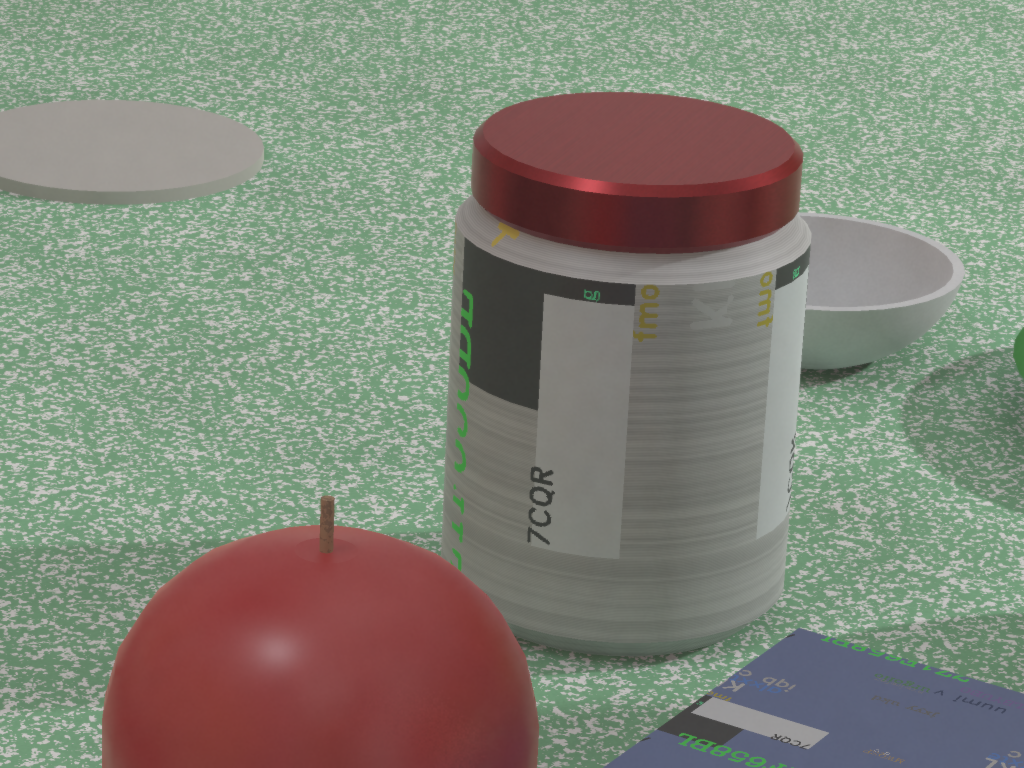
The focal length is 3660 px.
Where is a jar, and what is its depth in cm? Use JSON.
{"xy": [625, 369], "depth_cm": 76.3}
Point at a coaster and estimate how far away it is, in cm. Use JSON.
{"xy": [123, 152], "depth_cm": 109.9}
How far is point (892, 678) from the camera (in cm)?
71.0
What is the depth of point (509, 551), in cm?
78.7
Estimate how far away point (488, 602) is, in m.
0.666
